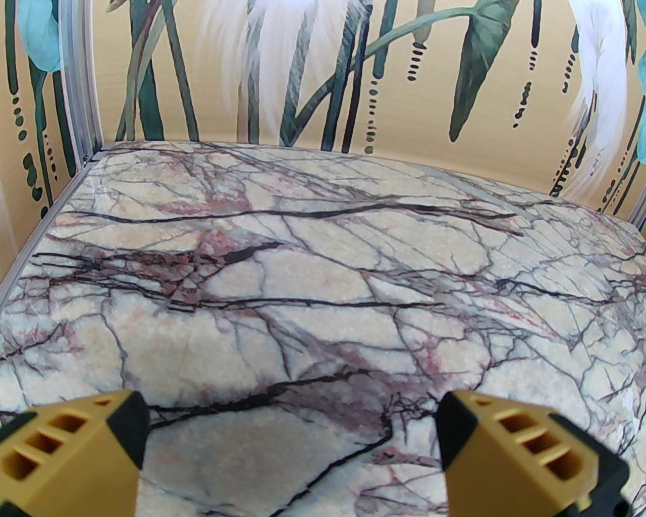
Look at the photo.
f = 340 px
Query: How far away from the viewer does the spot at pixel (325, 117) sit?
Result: ~0.410 m.
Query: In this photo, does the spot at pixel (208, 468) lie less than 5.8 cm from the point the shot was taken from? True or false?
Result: False.
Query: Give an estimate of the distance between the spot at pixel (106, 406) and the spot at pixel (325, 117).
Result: ~0.407 m.
